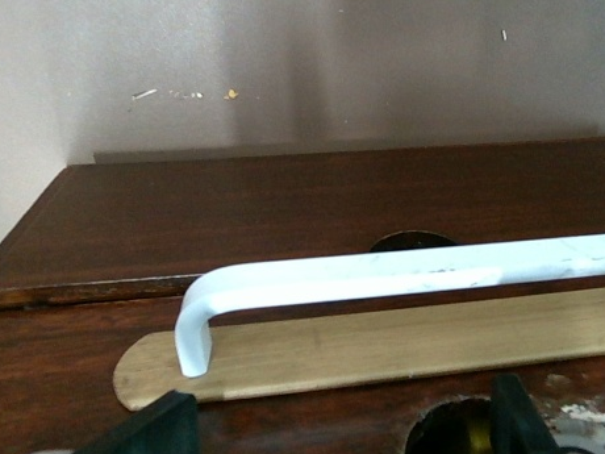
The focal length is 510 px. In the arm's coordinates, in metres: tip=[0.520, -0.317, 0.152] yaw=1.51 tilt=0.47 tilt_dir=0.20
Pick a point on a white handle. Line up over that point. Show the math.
White handle: pixel (429, 274)
Spot straight below the gripper: (319, 163)
Error right in the image ≈ 0.029 m
Error up in the image ≈ 0.041 m (as if seen from straight overhead; perspective puts the point's pixel below the landing spot)
Image right, in the arm's axes = (cos(yaw), sin(yaw)) = (cos(1.51), sin(1.51)) = (0.061, 0.998)
Image up, in the arm's axes = (-sin(yaw), cos(yaw)) = (-0.998, 0.061)
Move = error right × image right + error up × image up = 0.029 × (0.061, 0.998) + 0.041 × (-0.998, 0.061) = (-0.039, 0.031) m
New position = tip + move = (0.520, -0.317) + (-0.039, 0.031) = (0.481, -0.286) m
Length of the move = √((-0.039)² + 0.031²) = 0.050 m
Lined up before the move (within 0.02 m)? 0.050 ≥ 0.02, so no
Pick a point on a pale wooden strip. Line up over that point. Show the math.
Pale wooden strip: pixel (422, 338)
Spot straight below the gripper: (319, 163)
Error right in the image ≈ 0.027 m
Error up in the image ≈ 0.013 m (as if seen from straight overhead; perspective puts the point's pixel below the landing spot)
Image right, in the arm's axes = (cos(yaw), sin(yaw)) = (cos(1.51), sin(1.51)) = (0.061, 0.998)
Image up, in the arm's axes = (-sin(yaw), cos(yaw)) = (-0.998, 0.061)
Move = error right × image right + error up × image up = 0.027 × (0.061, 0.998) + 0.013 × (-0.998, 0.061) = (-0.011, 0.028) m
New position = tip + move = (0.520, -0.317) + (-0.011, 0.028) = (0.509, -0.289) m
Length of the move = √((-0.011)² + 0.028²) = 0.030 m
Lined up before the move (within 0.02 m)? 0.030 ≥ 0.02, so no
